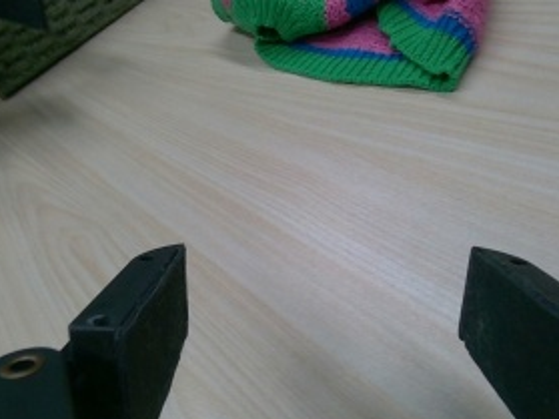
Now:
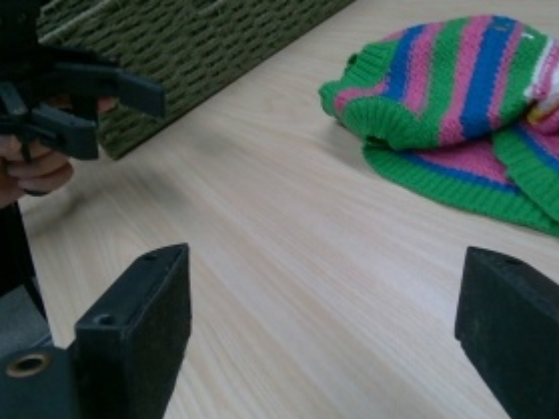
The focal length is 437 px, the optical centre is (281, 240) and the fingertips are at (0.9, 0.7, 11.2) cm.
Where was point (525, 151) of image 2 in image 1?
[407, 20]
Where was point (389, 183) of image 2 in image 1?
[282, 73]
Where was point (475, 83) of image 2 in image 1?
out of view
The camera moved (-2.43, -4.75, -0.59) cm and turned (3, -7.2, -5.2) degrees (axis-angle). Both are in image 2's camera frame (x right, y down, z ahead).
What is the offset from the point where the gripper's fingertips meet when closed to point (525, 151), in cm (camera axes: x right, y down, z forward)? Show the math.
In image 1: (407, 20)
Lens distortion: small
With the camera's turn undone = (407, 20) rotated by (-3, 7.2, 5.2) degrees = (484, 53)
Parallax in y = 53 - 151 = -98 px
Pixels from centre = 53 - 240 = -187 px
Depth = (focal length * move down - pixels from centre * move ahead) / parallax = (437 * (-4.75) - (-187) * (-0.59)) / (-98) = (-2075.75 - 110.33) / (-98) = -2186.08 / (-98) = 22.3 cm
Right of the camera ~ 12.6 cm
Down from the camera ~ -4.6 cm
Offset = (right, down, depth) - fingertips = (12.6, -4.6, 22.3) - (0.9, 0.7, 11.2) = (11.7, -5.3, 11.1) cm
Between the fingers? no
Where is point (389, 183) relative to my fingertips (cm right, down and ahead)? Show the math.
In image 1: (282, 73)
Lens distortion: small
With the camera's turn undone = (282, 73) rotated by (-3, 7.2, 5.2) degrees = (351, 100)
Parallax in y = 100 - 183 = -83 px
Pixels from centre = 100 - 240 = -140 px
Depth = (focal length * move down - pixels from centre * move ahead) / parallax = (437 * (-4.75) - (-140) * (-0.59)) / (-83) = (-2075.75 - 82.6) / (-83) = -2158.35 / (-83) = 26.0 cm
Right of the camera = (x - centre x) * depth / focal length = (389 - 281) * 26.0 / 437 = 6.4 cm
Down from the camera = (y - centre y) * depth / focal length = (183 - 240) * 26.0 / 437 = -3.4 cm
Offset = (right, down, depth) - fingertips = (6.4, -3.4, 26.0) - (0.9, 0.7, 11.2) = (5.5, -4.1, 14.8) cm
Between the fingers? no
